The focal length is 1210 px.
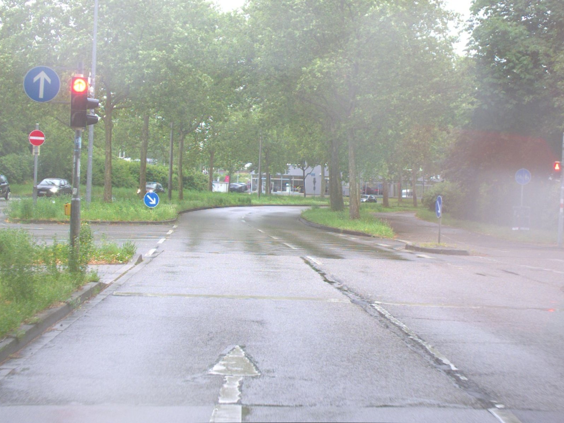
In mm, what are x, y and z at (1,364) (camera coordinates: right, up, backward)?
(-2249, -1219, -9725)

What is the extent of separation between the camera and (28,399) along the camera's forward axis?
8569mm

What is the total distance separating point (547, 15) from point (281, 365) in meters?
53.5

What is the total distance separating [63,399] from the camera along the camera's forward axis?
862cm

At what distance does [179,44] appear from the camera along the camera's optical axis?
54700 millimetres

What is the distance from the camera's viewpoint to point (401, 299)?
17.5 metres

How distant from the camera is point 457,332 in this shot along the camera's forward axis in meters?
13.4

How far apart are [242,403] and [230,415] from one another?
43 centimetres

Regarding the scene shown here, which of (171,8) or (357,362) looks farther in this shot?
(171,8)

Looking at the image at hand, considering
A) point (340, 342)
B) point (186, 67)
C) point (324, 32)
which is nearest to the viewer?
point (340, 342)

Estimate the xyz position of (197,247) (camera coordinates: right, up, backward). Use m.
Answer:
(-2.00, -0.85, -28.54)

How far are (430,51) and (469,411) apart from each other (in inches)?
1967

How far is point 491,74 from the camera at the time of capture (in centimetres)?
5578

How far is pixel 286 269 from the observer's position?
22.2 metres

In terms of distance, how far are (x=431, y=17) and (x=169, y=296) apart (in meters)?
40.4

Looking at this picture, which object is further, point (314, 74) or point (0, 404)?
point (314, 74)

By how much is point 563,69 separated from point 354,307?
136 ft

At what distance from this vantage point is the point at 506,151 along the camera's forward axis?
56570mm

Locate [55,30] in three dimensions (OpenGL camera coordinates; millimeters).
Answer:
(-10157, 8046, -54152)

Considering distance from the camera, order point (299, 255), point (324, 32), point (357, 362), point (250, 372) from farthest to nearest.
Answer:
1. point (324, 32)
2. point (299, 255)
3. point (357, 362)
4. point (250, 372)

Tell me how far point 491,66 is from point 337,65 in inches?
412

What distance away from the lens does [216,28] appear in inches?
2252

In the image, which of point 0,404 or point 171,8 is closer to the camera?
point 0,404
